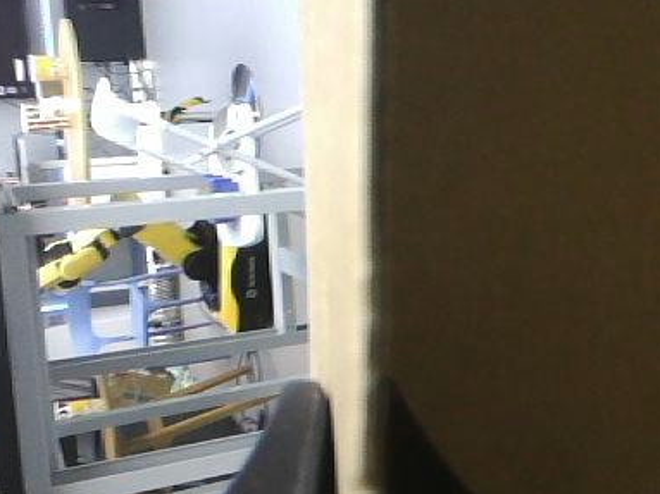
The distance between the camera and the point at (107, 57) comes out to 4.87 m.
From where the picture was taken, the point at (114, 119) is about 3.06 m away.
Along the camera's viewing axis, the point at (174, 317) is 4.37 m out.
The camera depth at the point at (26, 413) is 1.76 m.
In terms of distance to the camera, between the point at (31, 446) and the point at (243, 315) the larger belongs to the point at (243, 315).
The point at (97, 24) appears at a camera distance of 4.81 m.
